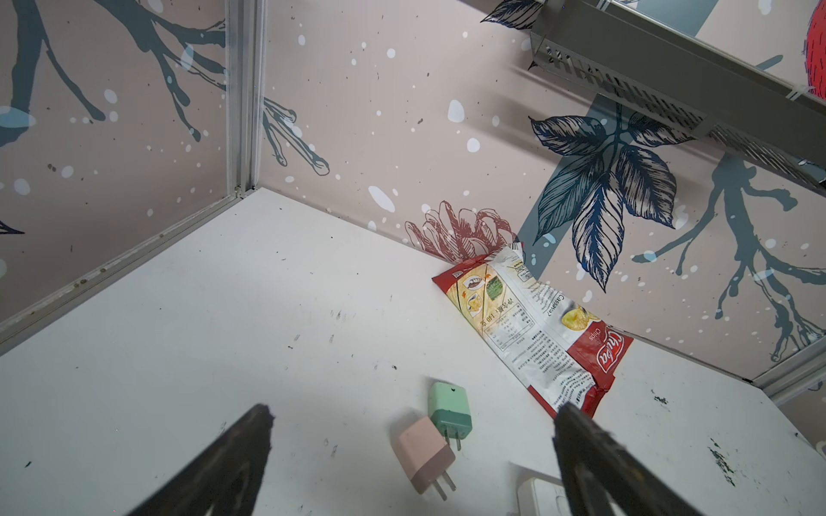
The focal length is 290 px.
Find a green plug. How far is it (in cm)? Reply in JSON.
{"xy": [448, 407], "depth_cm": 31.0}
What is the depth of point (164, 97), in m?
0.384
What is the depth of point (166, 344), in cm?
28.8
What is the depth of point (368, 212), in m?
0.601
